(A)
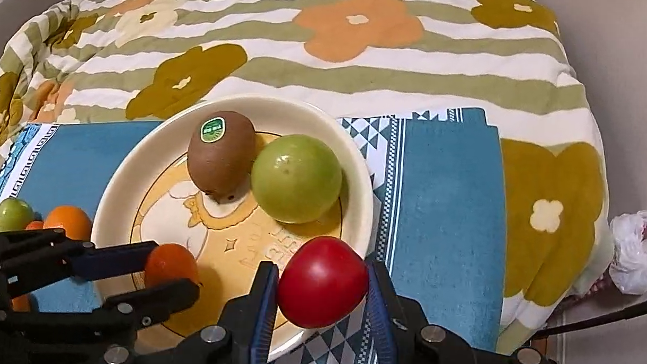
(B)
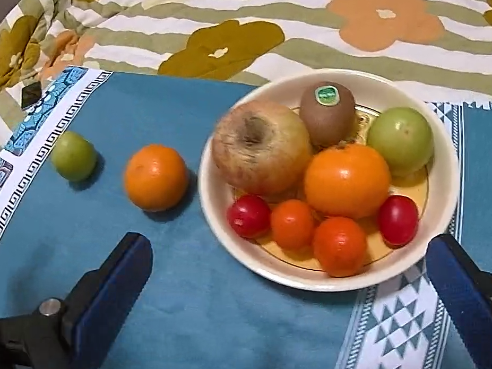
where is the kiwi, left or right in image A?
Left.
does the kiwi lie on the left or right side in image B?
Right.
